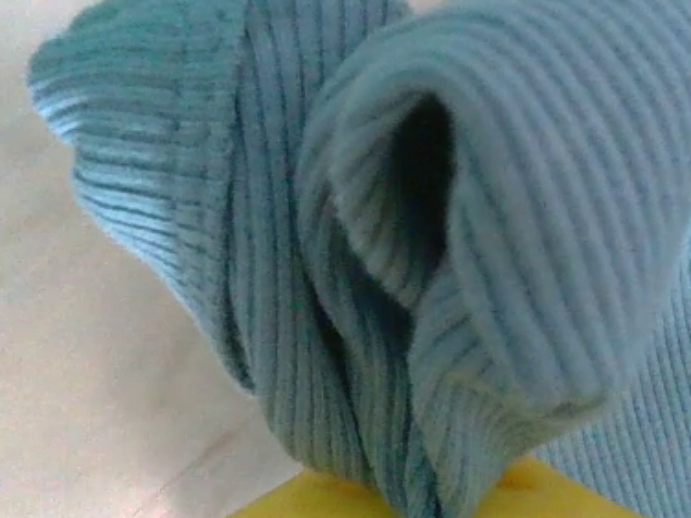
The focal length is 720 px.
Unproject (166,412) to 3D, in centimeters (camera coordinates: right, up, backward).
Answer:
(-3.7, -3.2, -15.7)

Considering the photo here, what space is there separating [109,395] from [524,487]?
98mm

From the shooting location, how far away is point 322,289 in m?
0.068

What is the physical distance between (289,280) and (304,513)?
0.024 metres

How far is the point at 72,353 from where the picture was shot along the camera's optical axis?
0.477ft

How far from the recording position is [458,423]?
0.207ft

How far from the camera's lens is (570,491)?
7.6cm

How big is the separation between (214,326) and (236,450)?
101mm

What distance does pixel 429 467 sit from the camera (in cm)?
7.0

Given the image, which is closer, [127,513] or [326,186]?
[326,186]

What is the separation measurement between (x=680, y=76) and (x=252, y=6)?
0.128 ft

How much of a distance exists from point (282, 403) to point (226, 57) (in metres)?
0.033

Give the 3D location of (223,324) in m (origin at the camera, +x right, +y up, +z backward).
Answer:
(-0.012, -0.006, -0.073)

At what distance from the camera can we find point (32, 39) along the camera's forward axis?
131 millimetres

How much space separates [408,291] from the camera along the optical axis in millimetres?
64

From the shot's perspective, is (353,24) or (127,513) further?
(127,513)

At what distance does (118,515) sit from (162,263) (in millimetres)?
101

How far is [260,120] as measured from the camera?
67 mm

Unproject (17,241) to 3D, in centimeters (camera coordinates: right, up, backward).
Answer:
(-5.9, 0.3, -13.7)

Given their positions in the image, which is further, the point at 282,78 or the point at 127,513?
the point at 127,513

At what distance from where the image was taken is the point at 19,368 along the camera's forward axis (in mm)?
141
